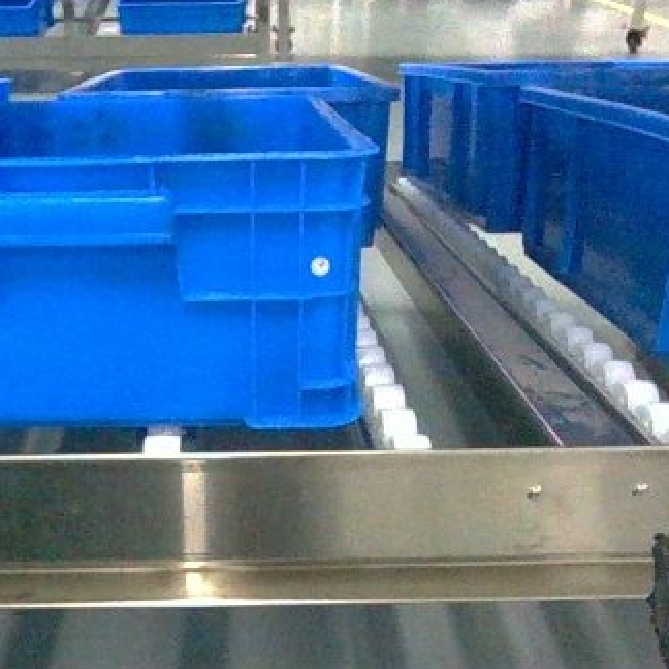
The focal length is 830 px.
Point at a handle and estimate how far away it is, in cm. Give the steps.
Pixel: (9, 217)
Endpoints: (73, 195), (74, 247)
Size in the image = √((74 − 73)² + (247 − 195)²) = 52 px
Physical size ≈ 2.6 cm
Distance from the camera = focal length × physical size / size in the image = 830 × 2.6 / 52 = 41.5 cm
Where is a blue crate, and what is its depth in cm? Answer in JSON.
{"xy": [118, 259], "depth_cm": 44.7}
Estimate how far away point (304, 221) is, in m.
0.441
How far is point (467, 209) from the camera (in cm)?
96.9
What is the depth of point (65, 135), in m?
0.840
